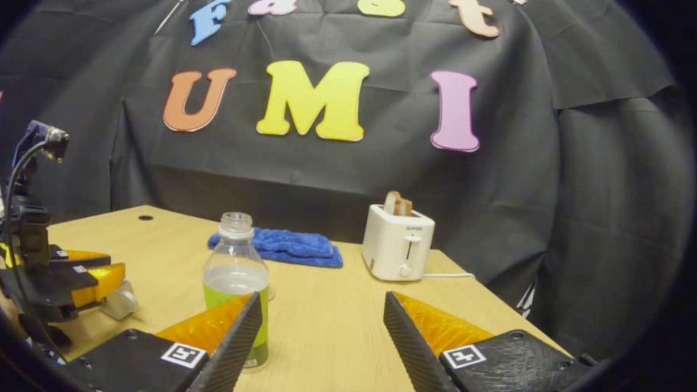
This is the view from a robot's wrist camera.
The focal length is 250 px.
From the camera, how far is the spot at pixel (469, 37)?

655 millimetres from the camera.

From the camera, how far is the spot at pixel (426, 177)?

709 millimetres from the camera.

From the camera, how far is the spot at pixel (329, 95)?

734 millimetres from the camera.

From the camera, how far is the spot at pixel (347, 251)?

700 millimetres from the camera.

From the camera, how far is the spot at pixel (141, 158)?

811 millimetres from the camera.

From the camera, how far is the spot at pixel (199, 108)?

786 millimetres from the camera.

